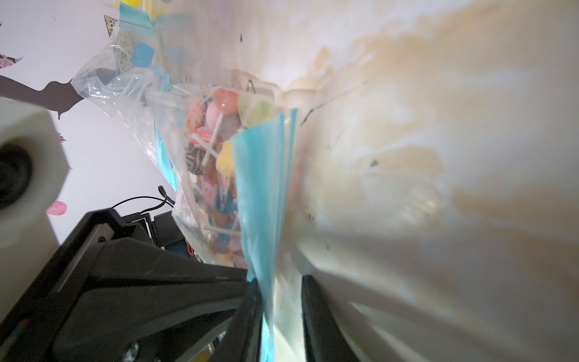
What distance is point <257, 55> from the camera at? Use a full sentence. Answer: The depth of point <257, 55> is 0.090 m.
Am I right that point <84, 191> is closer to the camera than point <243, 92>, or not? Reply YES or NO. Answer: NO
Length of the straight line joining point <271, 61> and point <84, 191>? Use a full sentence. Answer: The straight-line distance between point <271, 61> and point <84, 191> is 0.761 m.
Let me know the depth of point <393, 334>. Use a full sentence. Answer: Measured from the camera, point <393, 334> is 0.064 m away.
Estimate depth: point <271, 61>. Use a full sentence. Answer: Seen from the camera, point <271, 61> lies at a depth of 0.083 m.
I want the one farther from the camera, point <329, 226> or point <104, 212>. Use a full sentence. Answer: Comparing point <104, 212> and point <329, 226>, the more distant object is point <104, 212>.
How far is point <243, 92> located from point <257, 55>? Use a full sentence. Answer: The real-world distance between point <243, 92> and point <257, 55> is approximately 0.023 m.
